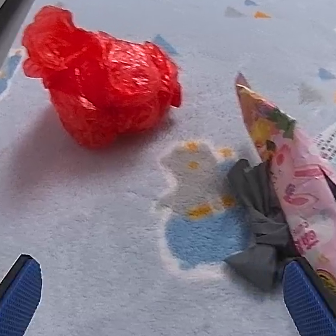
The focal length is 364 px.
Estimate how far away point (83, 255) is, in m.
0.178
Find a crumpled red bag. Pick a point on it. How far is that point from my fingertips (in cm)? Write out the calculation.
Where the fingertips would meet: pixel (163, 258), depth ~ 13.1 cm
Crumpled red bag: pixel (104, 82), depth ~ 19.7 cm
Ahead = object depth - fingertip depth = 19.7 - 13.1 = 6.6 cm
Right of the fingertips ~ -3.3 cm
Down from the fingertips ~ -8.0 cm
Distance = sqrt(ahead**2 + right**2 + down**2) = sqrt(6.6**2 + (-3.3)**2 + (-8.0)**2) = 10.9 cm
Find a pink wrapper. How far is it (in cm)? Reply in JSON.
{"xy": [305, 188], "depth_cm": 15.7}
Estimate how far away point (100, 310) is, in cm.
15.9
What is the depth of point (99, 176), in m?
0.211
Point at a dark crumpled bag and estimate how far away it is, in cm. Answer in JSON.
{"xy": [252, 236], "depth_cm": 18.2}
